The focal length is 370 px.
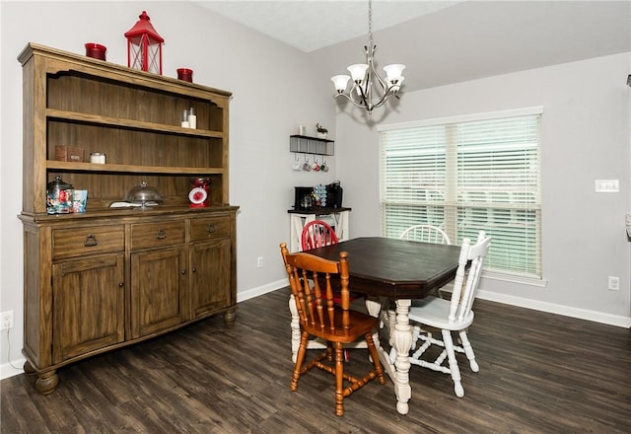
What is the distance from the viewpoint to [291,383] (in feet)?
7.27

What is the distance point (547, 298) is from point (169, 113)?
388 cm

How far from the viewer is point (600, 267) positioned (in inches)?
129

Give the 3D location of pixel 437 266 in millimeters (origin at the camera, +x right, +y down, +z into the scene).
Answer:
(724, 296, 2207)

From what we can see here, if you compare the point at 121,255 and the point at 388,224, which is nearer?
the point at 121,255

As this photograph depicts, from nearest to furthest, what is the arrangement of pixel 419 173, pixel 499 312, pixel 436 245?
pixel 436 245, pixel 499 312, pixel 419 173

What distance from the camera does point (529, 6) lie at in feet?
9.78

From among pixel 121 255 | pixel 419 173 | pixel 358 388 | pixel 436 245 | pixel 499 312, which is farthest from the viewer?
pixel 419 173

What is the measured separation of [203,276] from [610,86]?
12.4 ft

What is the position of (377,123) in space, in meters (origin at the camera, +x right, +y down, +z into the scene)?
(0.77, -1.17, 4.66)

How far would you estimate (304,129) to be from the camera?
173 inches

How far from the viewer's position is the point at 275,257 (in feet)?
13.9

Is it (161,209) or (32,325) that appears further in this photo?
(161,209)

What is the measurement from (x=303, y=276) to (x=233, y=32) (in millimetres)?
2799

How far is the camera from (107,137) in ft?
9.32

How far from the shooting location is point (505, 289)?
150 inches

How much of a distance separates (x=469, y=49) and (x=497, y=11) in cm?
48

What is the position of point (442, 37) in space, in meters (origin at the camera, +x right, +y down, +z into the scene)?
(1.21, -1.71, 3.55)

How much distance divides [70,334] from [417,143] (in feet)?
12.5

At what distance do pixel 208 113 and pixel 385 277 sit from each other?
2.36m

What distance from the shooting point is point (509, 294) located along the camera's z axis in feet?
12.4

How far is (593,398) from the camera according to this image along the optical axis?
6.84 ft

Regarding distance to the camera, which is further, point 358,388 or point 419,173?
point 419,173
